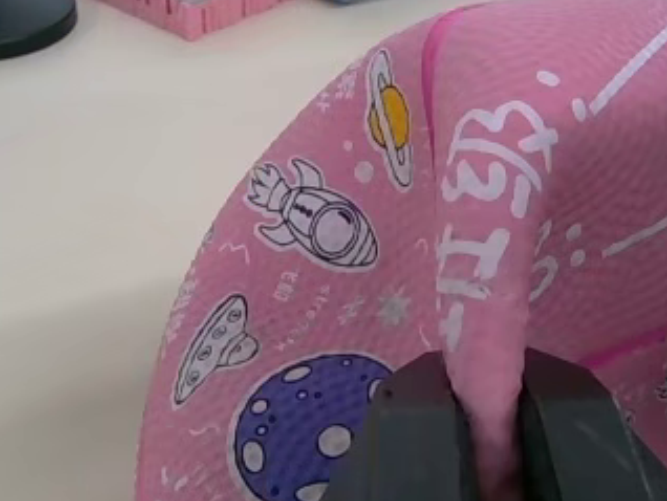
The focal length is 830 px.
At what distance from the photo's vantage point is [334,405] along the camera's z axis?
12.1cm

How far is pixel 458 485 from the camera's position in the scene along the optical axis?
0.066 metres

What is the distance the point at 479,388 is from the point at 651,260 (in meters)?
0.055

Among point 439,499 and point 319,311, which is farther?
point 319,311

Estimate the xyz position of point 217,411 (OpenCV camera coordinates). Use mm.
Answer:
(-18, 25, 129)

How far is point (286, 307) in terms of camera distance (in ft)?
0.434

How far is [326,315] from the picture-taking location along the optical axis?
128mm

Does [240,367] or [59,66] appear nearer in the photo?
[240,367]

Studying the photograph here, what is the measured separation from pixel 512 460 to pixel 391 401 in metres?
0.012

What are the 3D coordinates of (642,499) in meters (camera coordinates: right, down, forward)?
(0.025, 0.020, 0.064)

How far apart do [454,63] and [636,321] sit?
0.053m

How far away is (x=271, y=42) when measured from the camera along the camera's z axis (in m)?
0.466

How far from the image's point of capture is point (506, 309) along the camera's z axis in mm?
80

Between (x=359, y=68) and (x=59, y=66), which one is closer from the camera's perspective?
(x=359, y=68)

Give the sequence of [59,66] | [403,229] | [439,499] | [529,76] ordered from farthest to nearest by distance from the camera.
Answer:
1. [59,66]
2. [403,229]
3. [529,76]
4. [439,499]

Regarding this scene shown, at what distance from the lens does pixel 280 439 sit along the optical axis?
121 millimetres

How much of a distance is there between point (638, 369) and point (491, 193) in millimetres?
60

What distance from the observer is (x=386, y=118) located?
12.4cm

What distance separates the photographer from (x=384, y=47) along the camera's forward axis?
12.4 centimetres

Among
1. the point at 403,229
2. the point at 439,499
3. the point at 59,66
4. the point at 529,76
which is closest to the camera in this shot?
the point at 439,499

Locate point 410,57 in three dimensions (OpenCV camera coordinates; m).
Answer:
(0.011, -0.027, 0.117)

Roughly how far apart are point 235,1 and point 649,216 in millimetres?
404

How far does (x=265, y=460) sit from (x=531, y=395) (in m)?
0.056
